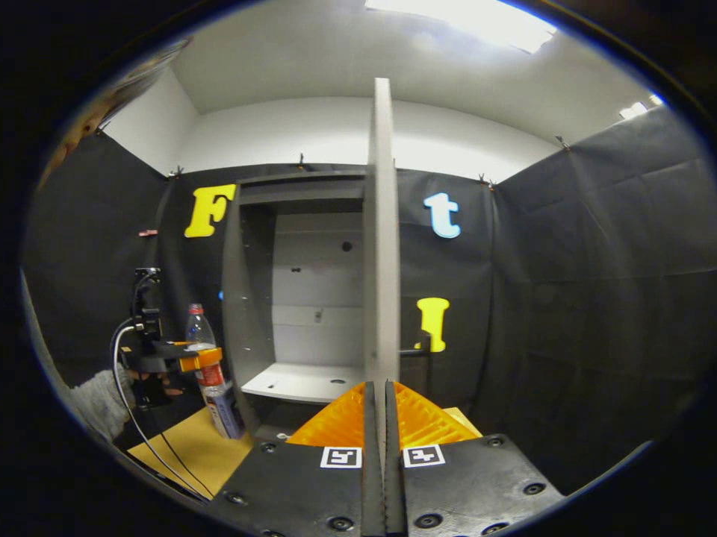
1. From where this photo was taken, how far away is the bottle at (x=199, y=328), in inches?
21.9 inches.
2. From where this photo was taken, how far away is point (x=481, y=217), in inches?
44.6 inches.
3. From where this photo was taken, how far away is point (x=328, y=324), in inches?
29.9 inches.
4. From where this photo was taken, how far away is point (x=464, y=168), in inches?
47.1 inches.
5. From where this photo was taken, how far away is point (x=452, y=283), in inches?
41.9 inches.
